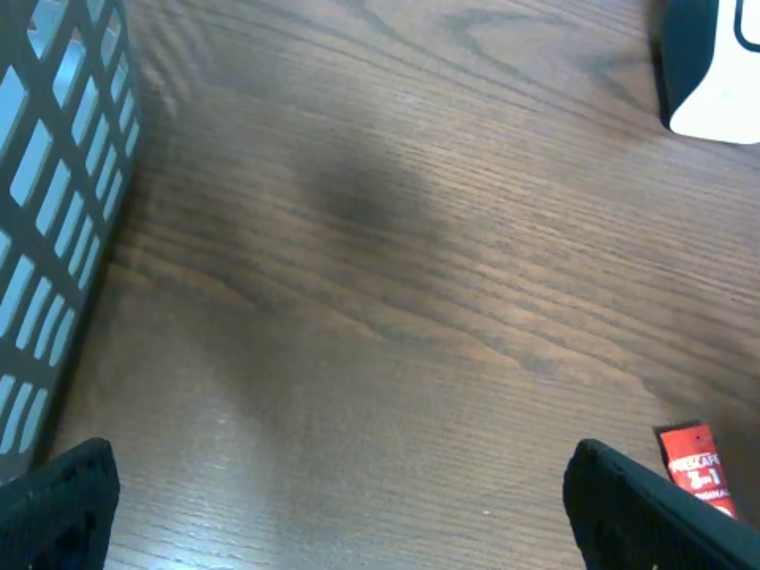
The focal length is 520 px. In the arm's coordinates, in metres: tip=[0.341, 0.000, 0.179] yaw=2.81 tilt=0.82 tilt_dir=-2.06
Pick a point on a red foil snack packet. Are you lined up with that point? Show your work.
Red foil snack packet: pixel (691, 459)
Where the gripper would land if lowered vertically: (276, 472)
Gap right in the picture ≈ 0.244 m
Gap up in the picture ≈ 0.008 m
Picture right, in the arm's axes = (cos(yaw), sin(yaw)) = (cos(2.81), sin(2.81)) = (-0.946, 0.326)
Picture up, in the arm's axes = (-sin(yaw), cos(yaw)) = (-0.326, -0.946)
Move = gap right × picture right + gap up × picture up = 0.244 × (-0.946, 0.326) + 0.008 × (-0.326, -0.946) = (-0.233, 0.072) m
New position = tip + move = (0.341, 0.000) + (-0.233, 0.072) = (0.108, 0.072) m
Distance to move = √((-0.233)² + 0.072²) = 0.244 m
Lined up (within 0.02 m)? 0.244 ≥ 0.02, so no
